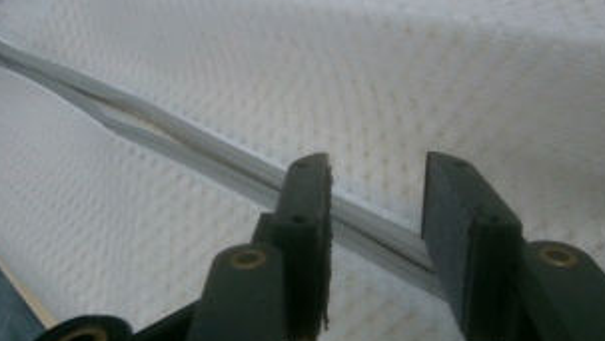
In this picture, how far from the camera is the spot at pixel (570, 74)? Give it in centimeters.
About 12.5 centimetres from the camera.

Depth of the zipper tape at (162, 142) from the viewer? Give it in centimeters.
Maybe 19.9 centimetres.

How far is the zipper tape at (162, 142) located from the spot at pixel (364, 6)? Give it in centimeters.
I get 10.5 centimetres.

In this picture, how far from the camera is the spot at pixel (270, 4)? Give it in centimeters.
Maybe 18.2 centimetres.

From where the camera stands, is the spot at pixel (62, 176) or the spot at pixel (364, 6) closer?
The spot at pixel (364, 6) is nearer the lens.

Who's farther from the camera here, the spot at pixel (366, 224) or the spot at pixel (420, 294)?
Probably the spot at pixel (366, 224).

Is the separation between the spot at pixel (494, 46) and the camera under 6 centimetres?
no

